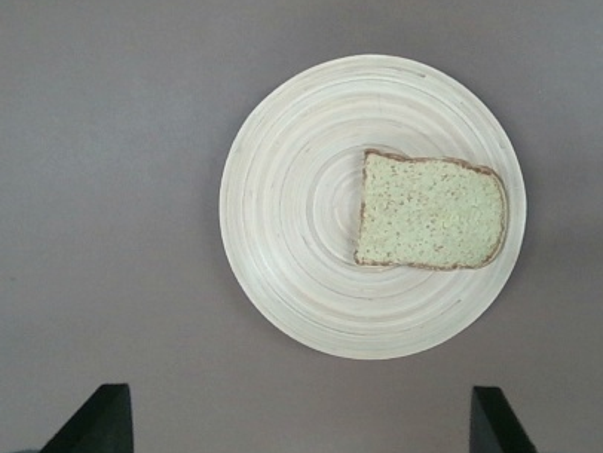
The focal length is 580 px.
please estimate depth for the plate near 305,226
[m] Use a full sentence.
The picture puts the plate near 305,226 at a depth of 0.604 metres.
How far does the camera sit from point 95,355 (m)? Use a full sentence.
Relative to the camera, point 95,355 sits at a depth of 0.654 metres.
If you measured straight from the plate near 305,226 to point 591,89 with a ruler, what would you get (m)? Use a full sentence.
The real-world distance between the plate near 305,226 and point 591,89 is approximately 0.328 metres.
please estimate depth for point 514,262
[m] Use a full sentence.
Point 514,262 is at a depth of 0.556 metres.
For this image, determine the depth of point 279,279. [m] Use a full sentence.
The distance between the lens and point 279,279 is 0.603 metres.
